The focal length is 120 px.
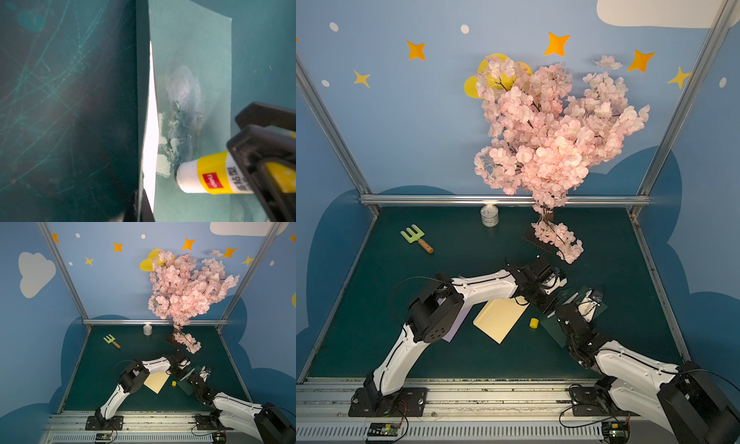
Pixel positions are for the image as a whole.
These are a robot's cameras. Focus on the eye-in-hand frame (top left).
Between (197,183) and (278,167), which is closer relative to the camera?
(278,167)

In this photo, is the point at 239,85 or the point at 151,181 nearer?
the point at 151,181

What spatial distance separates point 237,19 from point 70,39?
0.604 ft

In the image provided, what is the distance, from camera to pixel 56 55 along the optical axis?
74 mm

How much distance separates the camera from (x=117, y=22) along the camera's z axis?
9.2 cm

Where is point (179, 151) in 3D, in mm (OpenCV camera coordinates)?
(28, 34, 111)

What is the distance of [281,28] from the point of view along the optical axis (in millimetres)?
212

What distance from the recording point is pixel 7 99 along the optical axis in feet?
0.20

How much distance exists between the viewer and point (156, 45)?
0.10 m

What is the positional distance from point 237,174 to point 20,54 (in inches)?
5.51

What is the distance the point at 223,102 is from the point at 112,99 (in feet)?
0.40

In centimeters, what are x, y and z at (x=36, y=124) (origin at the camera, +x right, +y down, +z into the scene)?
(-6.5, 0.7, 6.7)

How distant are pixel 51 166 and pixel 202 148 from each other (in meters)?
0.12

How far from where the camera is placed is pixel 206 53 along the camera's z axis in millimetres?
134

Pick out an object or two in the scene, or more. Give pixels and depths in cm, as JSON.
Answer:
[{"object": "glue stick", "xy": [211, 176], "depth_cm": 8.6}, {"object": "white sheet", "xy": [149, 134], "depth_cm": 9.5}]

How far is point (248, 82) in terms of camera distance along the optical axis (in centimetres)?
16.8

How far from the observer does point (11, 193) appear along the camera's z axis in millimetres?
60

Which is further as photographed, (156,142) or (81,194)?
(156,142)
